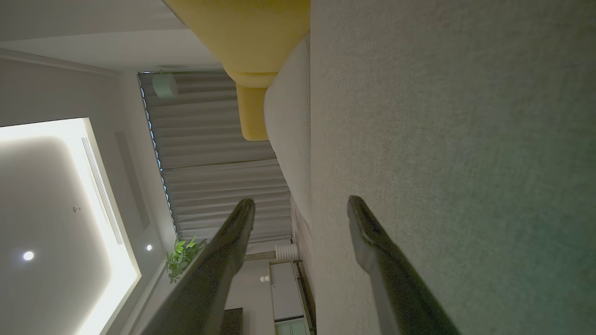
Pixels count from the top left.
Camera-to-surface at (x=185, y=193) range? [metres] Roughly is fine. Digits only.
=> 3.8
The surface at (x=118, y=300) and the surface at (x=475, y=127): distance? [metres] Roughly is fine. Digits only.
=> 3.7
Does the surface at (x=474, y=51) appear closer to the camera than the surface at (x=104, y=11) in this picture?
=> yep
What depth would a depth sensor at the camera report for the surface at (x=118, y=300)? [metres] Roughly is fine. Digits only.
=> 2.7
How far is the surface at (x=475, y=127) from where the picture was taken? [metres] Roughly is fine. Digits only.
=> 0.1
Tell me the distance from the camera to the surface at (x=189, y=147). [metres] Roughly is fine. Digits only.
=> 3.6
